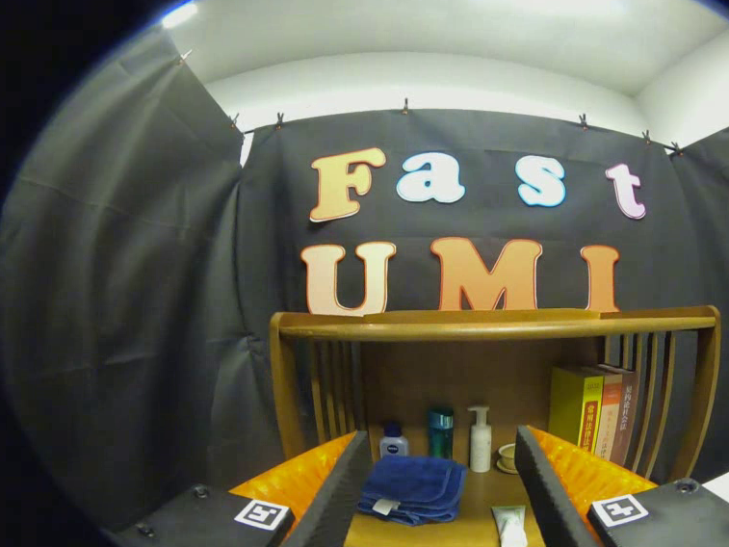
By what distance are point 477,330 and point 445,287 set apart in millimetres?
994

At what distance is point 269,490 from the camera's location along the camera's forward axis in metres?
0.085

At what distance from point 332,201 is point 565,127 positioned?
139.7 centimetres

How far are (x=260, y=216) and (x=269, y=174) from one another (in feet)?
1.059

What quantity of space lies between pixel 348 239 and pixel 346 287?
0.831 feet

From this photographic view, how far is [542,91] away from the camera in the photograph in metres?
1.489

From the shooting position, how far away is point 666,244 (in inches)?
44.33

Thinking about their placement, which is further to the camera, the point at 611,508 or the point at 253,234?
the point at 253,234

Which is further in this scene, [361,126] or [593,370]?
[361,126]

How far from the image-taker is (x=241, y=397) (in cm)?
97.4

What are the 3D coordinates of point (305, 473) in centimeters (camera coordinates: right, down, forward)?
(-2.9, 8.7, 10.1)

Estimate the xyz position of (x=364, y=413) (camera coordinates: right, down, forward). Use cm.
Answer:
(-1.4, 35.4, 64.4)

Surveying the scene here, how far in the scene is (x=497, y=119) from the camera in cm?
145.8

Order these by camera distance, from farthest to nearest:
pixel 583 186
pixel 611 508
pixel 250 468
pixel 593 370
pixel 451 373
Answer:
pixel 583 186 → pixel 250 468 → pixel 451 373 → pixel 593 370 → pixel 611 508

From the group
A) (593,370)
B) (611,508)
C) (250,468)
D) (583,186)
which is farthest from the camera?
(583,186)

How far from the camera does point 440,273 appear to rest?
4.276 feet

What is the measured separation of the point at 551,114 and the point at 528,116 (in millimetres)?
184

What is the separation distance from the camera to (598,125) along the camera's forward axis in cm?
137.3

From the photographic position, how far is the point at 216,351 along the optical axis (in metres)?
1.001

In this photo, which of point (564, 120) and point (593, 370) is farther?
point (564, 120)

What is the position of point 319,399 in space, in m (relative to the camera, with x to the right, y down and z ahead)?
(-0.077, 0.210, 0.439)

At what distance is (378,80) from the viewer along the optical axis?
169.3cm

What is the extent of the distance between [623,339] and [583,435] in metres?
0.241
